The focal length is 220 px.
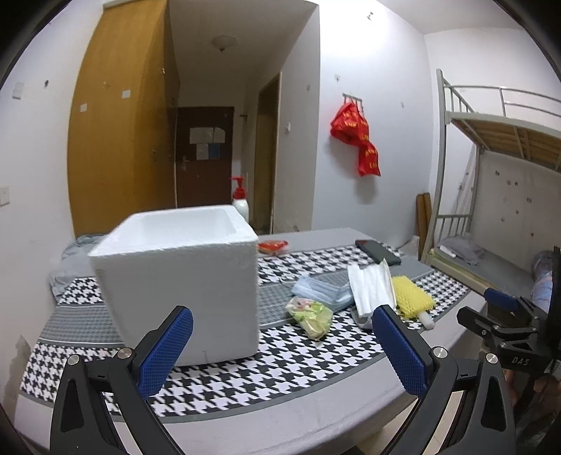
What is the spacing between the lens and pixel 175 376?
0.20 metres

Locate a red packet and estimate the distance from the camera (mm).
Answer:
(274, 247), 553 mm

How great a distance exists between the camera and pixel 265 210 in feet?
9.75

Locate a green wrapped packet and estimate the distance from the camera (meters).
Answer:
[310,315], 0.299 meters

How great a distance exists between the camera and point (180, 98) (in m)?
2.87

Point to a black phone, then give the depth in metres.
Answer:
(377, 250), 0.580 metres

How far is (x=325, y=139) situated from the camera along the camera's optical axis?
1.42 m

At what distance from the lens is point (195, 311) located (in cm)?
20.4

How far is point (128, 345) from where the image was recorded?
0.18 metres

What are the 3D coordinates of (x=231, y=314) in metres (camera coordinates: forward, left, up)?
(0.222, 0.055, -0.078)

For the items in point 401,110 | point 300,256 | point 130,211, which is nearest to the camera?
point 300,256

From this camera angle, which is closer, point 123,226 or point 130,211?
point 123,226

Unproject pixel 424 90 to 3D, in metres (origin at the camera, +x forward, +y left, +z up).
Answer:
(1.587, -1.634, 1.756)

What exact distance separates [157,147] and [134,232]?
2122 millimetres

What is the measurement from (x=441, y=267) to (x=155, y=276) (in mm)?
1622

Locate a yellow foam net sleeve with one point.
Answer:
(412,296)

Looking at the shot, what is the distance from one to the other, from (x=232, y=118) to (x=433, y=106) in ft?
10.60

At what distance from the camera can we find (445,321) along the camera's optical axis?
11.71 inches

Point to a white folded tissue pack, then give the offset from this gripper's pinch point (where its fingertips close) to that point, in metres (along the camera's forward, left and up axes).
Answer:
(372,285), offset (0.221, -0.158, -0.039)

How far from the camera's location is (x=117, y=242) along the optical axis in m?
0.18

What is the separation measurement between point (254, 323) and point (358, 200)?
5.530 ft

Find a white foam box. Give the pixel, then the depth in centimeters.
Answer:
[182, 280], 18.8 centimeters
